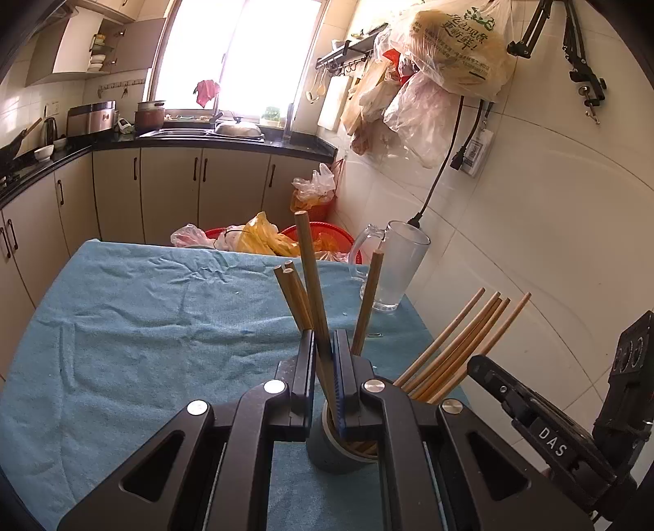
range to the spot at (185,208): 1215 millimetres.
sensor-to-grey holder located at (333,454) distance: 170 millimetres.
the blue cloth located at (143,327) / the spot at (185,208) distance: 1165 millimetres.
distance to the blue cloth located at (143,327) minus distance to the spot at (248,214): -1073 millimetres.
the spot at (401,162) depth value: 713 millimetres.
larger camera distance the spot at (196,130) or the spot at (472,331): The spot at (196,130).
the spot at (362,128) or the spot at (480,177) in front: The spot at (480,177).
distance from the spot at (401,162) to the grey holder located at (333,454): 772 millimetres.
